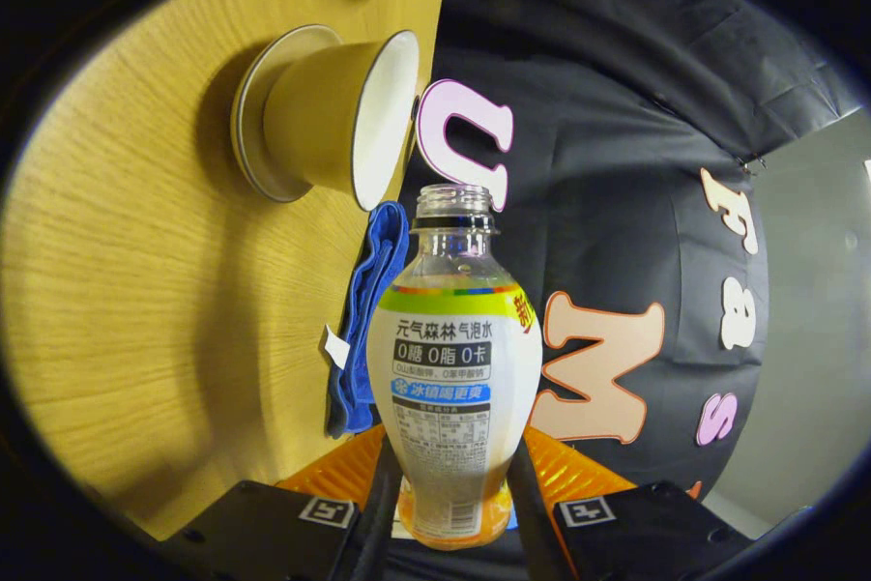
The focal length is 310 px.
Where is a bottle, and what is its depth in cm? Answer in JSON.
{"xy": [455, 349], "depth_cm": 8.1}
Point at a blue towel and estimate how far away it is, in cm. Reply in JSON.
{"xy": [383, 270], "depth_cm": 37.3}
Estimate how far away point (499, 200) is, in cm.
67.6
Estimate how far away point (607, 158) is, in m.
0.730
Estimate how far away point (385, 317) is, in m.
0.089
